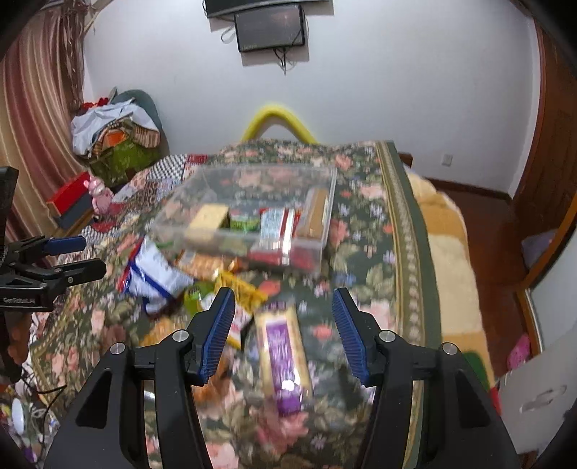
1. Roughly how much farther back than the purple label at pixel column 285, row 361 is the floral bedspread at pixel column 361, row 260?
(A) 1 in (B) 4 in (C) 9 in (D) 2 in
(B)
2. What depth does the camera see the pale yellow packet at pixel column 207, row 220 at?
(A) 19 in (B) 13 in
(B)
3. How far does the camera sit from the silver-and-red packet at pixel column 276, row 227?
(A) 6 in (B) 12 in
(B)
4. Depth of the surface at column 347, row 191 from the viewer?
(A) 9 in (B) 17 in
(B)
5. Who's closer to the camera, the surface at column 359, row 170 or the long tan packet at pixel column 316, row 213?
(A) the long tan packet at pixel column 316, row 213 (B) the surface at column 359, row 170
(A)
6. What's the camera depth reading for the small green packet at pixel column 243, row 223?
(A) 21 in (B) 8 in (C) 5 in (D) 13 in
(D)
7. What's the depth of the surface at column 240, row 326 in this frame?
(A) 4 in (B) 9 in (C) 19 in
(B)
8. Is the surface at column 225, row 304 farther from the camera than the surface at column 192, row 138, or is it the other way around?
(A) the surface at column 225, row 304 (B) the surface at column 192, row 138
(B)
